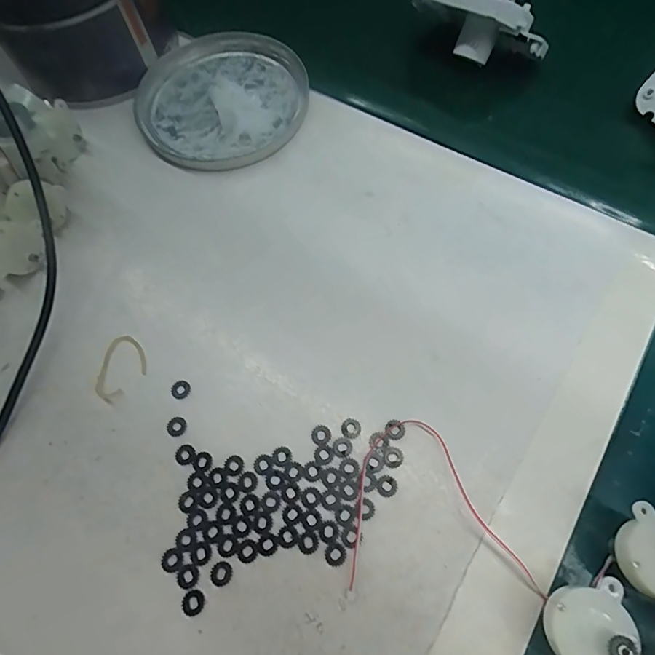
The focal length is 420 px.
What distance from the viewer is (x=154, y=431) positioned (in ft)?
0.77

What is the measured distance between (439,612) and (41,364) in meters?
0.25

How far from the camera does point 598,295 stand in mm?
253

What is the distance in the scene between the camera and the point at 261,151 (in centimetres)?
30.4

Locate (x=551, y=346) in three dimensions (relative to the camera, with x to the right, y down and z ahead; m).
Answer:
(0.130, 0.011, 0.246)

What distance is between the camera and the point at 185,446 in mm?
231

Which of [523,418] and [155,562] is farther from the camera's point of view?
[523,418]

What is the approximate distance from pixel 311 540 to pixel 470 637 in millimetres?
83

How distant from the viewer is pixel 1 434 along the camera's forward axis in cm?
23.7

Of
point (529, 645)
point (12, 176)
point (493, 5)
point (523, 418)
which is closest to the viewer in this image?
point (529, 645)

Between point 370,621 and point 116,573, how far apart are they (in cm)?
12.4

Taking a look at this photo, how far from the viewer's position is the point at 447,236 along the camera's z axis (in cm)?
28.2

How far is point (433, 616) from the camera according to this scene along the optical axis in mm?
196

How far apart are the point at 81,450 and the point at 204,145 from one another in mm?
222

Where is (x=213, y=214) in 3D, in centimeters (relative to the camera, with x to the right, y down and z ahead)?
(-7.8, -7.8, 29.1)

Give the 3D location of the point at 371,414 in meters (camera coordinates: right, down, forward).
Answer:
(0.024, 0.048, 0.234)

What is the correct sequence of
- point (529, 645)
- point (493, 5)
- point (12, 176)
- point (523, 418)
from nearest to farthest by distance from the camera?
1. point (529, 645)
2. point (523, 418)
3. point (12, 176)
4. point (493, 5)

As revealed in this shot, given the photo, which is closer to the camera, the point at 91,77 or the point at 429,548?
the point at 429,548

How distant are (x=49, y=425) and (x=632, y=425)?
0.32 meters

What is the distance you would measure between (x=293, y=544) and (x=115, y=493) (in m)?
0.10

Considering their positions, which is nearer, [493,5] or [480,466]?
[480,466]

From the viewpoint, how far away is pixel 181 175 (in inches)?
11.44

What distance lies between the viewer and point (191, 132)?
321 millimetres
